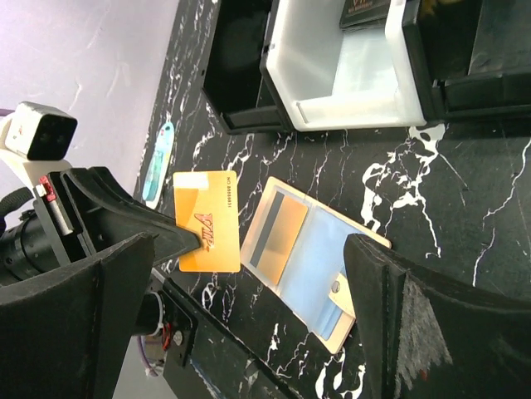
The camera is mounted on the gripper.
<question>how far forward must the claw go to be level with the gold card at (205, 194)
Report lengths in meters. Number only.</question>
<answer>0.094</answer>
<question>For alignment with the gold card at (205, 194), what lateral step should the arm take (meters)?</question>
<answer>left by 0.040</answer>
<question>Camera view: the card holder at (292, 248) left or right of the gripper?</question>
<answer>right</answer>
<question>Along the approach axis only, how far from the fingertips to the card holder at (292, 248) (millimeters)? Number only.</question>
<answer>85</answer>
